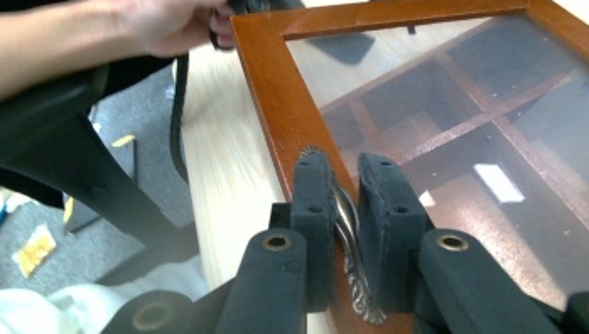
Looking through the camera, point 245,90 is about 38.6 cm away.
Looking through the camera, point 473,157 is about 17.0 cm away.
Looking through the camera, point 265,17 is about 22.0 cm away.
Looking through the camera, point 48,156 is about 39.7 cm away.
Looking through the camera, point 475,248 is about 6.8 cm away.
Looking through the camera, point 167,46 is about 29.8 cm away.
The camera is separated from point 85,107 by 35.3 cm.
